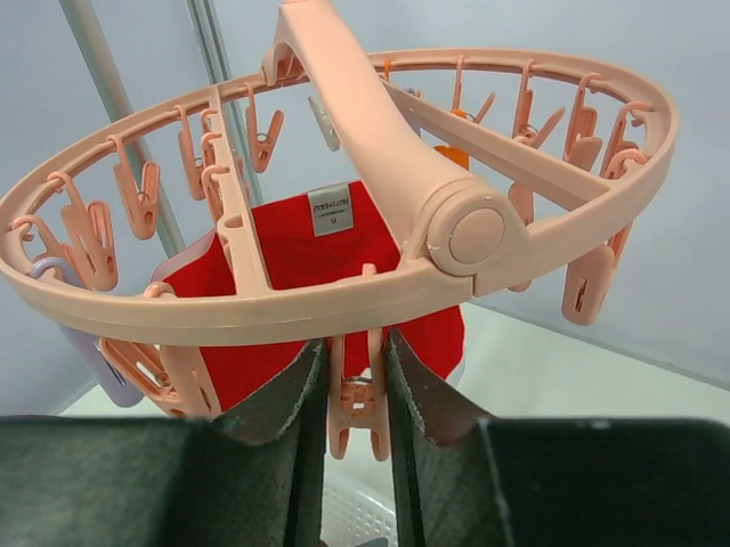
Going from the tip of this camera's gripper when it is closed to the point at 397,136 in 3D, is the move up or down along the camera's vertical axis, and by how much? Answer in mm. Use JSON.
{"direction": "up", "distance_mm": 62}

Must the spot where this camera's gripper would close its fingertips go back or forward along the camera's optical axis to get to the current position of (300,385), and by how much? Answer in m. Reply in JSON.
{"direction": "back", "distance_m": 0.053}

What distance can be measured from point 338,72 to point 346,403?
11.3 cm

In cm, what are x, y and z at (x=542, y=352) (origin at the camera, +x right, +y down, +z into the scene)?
(26.9, 11.7, 66.5)

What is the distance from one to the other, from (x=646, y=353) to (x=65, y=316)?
724 mm

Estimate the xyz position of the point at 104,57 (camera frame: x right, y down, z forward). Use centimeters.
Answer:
(-20.3, -17.1, 34.6)

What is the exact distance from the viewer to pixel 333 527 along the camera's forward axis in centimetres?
47.1

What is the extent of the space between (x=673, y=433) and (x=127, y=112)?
44.0 centimetres

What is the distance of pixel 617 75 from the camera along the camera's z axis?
21.1 centimetres

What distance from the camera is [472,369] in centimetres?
65.3

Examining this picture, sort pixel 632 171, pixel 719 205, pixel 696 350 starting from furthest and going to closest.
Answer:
pixel 696 350 > pixel 719 205 > pixel 632 171

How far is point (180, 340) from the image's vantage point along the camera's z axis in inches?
4.79

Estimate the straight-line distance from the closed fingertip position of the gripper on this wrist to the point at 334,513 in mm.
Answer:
385

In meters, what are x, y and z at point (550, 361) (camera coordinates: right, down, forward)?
(0.275, 0.128, 0.651)

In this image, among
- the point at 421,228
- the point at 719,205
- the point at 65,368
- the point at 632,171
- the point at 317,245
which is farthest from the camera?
the point at 65,368

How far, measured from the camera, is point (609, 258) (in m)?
0.16

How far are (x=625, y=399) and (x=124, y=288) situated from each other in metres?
0.79

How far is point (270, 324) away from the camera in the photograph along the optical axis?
11.7 cm

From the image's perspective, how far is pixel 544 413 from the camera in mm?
587

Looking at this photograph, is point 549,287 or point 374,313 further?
point 549,287

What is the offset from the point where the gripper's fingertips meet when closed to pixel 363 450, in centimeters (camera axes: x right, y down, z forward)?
(0.3, 20.4, 41.9)

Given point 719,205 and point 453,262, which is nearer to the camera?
point 453,262

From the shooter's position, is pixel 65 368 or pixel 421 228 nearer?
pixel 421 228

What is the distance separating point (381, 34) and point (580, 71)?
433mm

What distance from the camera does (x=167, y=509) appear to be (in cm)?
3.4

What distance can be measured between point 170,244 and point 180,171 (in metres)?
0.38

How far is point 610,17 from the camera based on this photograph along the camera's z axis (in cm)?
45.2
